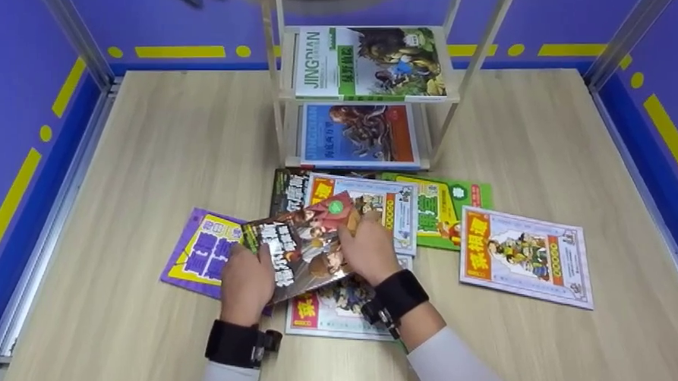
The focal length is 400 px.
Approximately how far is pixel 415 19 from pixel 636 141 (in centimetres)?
54.1

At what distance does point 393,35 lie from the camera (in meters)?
0.696

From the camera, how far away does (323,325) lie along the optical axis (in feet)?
2.216

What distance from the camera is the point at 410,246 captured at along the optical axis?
2.431 ft

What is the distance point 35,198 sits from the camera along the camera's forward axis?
769 mm

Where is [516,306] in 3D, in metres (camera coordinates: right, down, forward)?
(0.290, 0.188, 0.709)

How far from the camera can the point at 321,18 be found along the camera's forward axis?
0.836m

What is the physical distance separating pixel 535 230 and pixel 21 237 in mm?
974

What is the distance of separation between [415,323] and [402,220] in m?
0.227

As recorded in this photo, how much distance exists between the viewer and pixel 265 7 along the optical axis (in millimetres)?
482

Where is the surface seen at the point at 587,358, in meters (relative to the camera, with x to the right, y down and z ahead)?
(0.376, 0.253, 0.676)

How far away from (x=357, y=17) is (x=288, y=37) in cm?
20.3

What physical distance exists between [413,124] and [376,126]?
0.080 meters

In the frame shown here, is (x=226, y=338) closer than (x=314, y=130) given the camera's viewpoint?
Yes

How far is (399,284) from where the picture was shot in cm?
58.3

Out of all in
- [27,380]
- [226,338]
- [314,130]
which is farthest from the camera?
[314,130]

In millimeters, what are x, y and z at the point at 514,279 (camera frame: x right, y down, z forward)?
(293, 148, 724)

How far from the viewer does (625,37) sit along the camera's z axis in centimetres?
89.0

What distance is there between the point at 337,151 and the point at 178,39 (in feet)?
1.536

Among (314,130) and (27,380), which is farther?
(314,130)

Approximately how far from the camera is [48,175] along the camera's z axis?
80.2 centimetres

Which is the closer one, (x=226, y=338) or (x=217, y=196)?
(x=226, y=338)

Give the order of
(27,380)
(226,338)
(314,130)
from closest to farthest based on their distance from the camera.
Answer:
(226,338) < (27,380) < (314,130)
